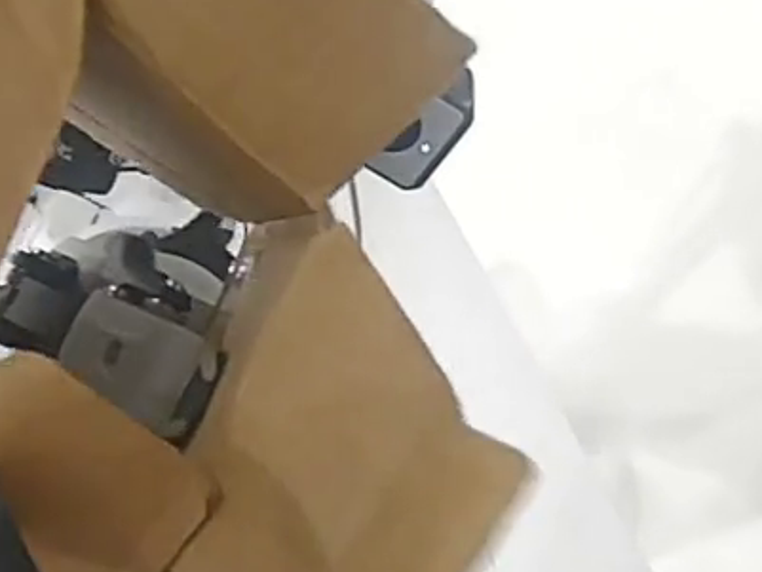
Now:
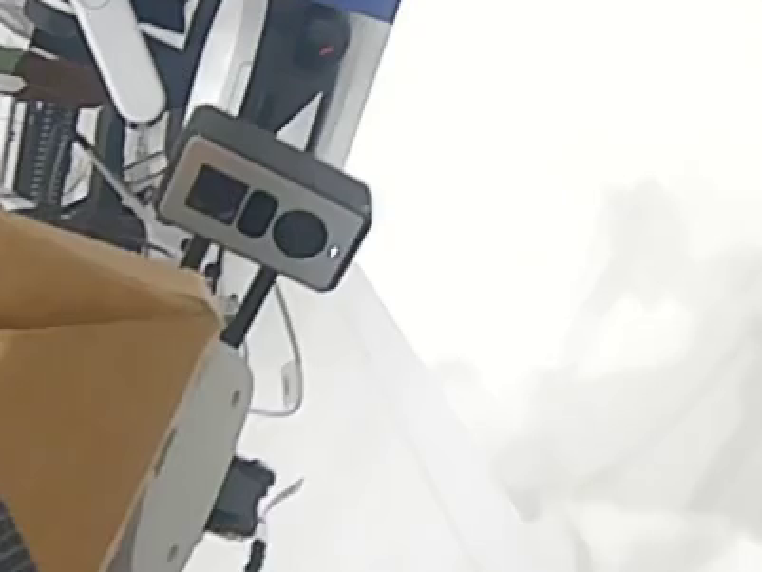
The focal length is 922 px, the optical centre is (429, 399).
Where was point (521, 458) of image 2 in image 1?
[585, 376]
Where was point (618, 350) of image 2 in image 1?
[712, 278]
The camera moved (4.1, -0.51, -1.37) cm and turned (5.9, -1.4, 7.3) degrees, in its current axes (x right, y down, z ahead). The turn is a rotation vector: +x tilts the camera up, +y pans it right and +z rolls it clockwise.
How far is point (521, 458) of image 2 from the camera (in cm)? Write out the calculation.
In image 1: (585, 376)
Lens distortion: small
Corrected for the turn = (585, 376) rotated by (-5.9, 1.4, -7.3) degrees = (610, 450)
Parallax in x = 610 - 521 = 89 px
Pixels from centre = 610 - 429 = 181 px
Depth = (focal length * move right - pixels from centre * move ahead) / parallax = (922 * 4.1 - 181 * (-1.37)) / 89 = (3780.2 - (-247.97)) / 89 = 4028.17 / 89 = 45.3 cm
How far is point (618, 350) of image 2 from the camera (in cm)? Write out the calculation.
In image 1: (712, 278)
Lens distortion: small
Corrected for the turn = (712, 278) rotated by (-5.9, 1.4, -7.3) degrees = (722, 337)
Parallax in x = 722 - 618 = 104 px
Pixels from centre = 722 - 429 = 293 px
Depth = (focal length * move right - pixels from centre * move ahead) / parallax = (922 * 4.1 - 293 * (-1.37)) / 104 = (3780.2 - (-401.41)) / 104 = 4181.61 / 104 = 40.2 cm
